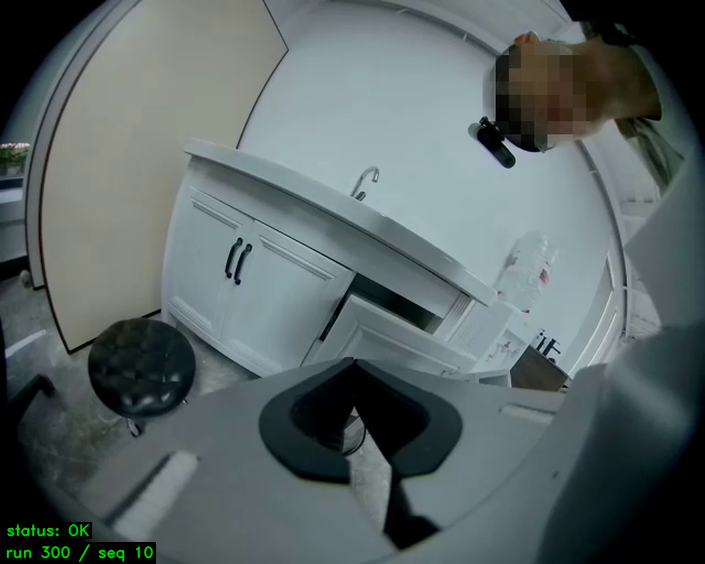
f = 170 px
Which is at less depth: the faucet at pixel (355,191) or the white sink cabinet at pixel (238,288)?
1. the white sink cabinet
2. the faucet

1

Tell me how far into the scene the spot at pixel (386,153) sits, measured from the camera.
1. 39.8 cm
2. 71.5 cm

2

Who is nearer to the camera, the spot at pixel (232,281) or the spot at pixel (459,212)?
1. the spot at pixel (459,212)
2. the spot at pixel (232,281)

2

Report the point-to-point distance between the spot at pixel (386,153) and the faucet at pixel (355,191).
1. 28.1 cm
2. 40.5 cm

1

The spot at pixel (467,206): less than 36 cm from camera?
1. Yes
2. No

2

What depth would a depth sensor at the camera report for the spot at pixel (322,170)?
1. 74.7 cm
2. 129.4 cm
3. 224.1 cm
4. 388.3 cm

1

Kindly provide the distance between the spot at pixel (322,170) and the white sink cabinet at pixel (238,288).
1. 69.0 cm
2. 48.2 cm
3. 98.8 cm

1

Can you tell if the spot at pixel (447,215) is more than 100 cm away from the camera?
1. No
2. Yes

1

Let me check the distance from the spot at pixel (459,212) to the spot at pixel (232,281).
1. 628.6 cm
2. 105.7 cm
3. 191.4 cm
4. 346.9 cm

2

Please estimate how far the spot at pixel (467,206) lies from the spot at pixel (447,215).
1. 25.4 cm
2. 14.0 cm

2

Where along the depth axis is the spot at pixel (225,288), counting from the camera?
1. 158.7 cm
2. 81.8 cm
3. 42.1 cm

3

